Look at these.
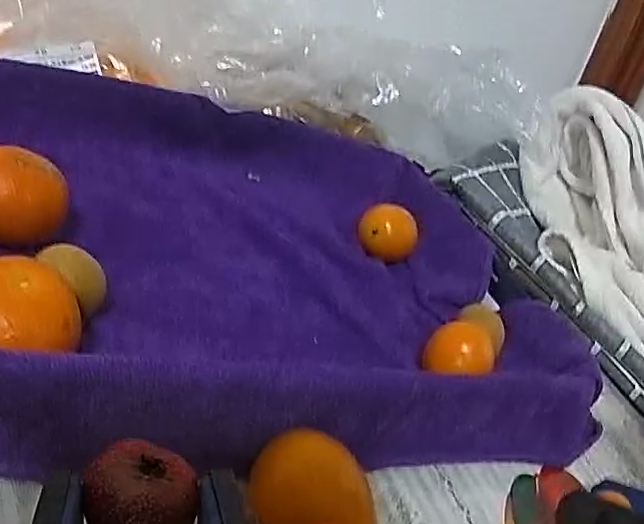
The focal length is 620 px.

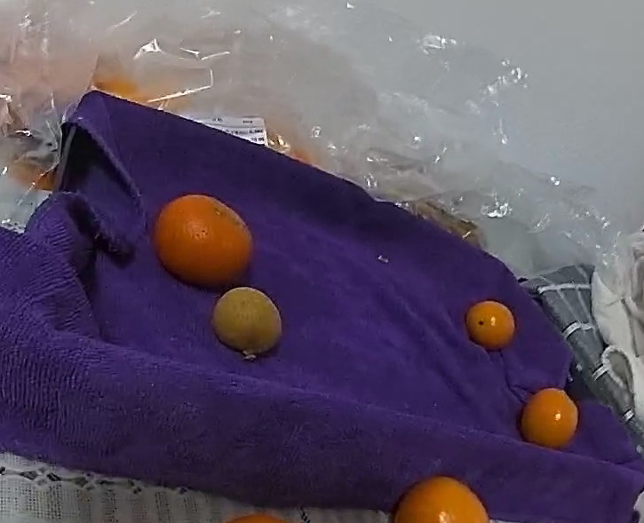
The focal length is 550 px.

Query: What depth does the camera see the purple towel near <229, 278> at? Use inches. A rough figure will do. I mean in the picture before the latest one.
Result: 10 in
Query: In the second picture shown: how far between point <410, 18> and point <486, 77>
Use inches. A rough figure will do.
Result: 3 in
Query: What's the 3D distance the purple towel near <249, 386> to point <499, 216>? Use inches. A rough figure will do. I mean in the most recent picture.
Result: 12 in
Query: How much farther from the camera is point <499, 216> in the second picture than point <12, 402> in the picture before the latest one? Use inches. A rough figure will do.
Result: 11 in
